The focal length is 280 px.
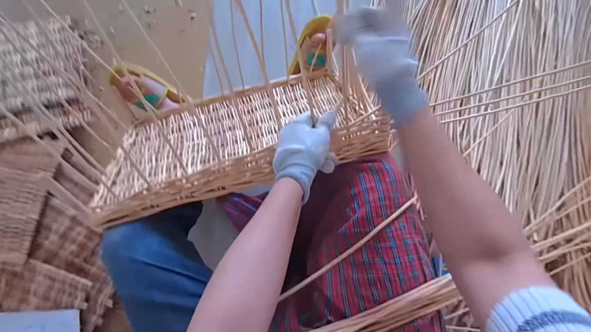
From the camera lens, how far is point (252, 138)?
61.5cm

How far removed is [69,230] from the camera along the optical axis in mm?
740

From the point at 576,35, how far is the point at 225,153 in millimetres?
1116

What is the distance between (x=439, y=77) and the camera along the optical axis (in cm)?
84.8

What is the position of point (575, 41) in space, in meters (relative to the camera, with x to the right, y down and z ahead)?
(0.856, -0.380, 0.856)

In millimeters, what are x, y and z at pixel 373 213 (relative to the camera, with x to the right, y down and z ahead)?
(127, 79, 459)

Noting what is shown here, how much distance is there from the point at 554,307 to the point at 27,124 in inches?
44.50

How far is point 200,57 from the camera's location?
3.029 ft

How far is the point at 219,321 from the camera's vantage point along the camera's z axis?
0.27 metres

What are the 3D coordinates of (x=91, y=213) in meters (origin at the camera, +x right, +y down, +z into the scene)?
(-0.350, 0.082, 0.479)

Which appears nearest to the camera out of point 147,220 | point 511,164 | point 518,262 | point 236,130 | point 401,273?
point 518,262

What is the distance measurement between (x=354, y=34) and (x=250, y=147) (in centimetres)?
31.6

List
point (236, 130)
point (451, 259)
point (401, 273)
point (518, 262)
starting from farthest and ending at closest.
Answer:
1. point (236, 130)
2. point (401, 273)
3. point (451, 259)
4. point (518, 262)

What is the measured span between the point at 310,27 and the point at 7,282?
980 millimetres

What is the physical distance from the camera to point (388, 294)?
17.28 inches

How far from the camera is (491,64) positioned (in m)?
0.86

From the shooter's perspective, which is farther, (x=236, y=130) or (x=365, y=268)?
(x=236, y=130)

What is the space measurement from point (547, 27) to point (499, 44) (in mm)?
160

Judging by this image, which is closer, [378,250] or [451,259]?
[451,259]

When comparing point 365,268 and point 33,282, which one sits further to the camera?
point 33,282

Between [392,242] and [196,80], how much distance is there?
785 millimetres

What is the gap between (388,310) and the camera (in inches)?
16.84

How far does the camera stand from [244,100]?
71.7cm
